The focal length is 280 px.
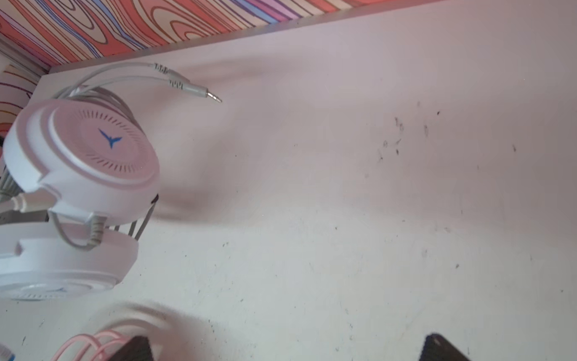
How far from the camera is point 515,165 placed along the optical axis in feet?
0.817

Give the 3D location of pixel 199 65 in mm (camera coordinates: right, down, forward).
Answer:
(-146, -176, 467)

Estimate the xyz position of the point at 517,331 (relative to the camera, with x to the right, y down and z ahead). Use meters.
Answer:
(0.170, 0.105, 0.209)

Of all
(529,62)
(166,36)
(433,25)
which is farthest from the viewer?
(166,36)

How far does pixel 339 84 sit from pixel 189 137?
223 mm

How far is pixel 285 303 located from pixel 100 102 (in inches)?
9.16

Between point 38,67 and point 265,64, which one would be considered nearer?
point 265,64

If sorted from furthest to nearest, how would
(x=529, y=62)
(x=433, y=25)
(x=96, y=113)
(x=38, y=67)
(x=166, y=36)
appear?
1. (x=38, y=67)
2. (x=166, y=36)
3. (x=433, y=25)
4. (x=529, y=62)
5. (x=96, y=113)

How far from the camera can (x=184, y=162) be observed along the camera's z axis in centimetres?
40.0

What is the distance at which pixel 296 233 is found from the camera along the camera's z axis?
11.85 inches

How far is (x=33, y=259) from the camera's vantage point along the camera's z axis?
0.565ft

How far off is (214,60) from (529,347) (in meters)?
0.485

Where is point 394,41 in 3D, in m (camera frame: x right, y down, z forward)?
(0.126, -0.154, 0.343)

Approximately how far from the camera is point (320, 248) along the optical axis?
286 mm

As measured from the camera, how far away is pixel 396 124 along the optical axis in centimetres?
30.3

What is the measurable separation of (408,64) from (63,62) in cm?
78.8

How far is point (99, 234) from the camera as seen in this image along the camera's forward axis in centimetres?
18.9

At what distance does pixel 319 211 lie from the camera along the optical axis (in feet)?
0.986

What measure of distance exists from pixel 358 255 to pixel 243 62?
313mm

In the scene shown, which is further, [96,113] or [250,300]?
[250,300]

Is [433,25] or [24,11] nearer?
[433,25]

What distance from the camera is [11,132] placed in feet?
0.583

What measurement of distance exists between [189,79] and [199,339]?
0.360 meters
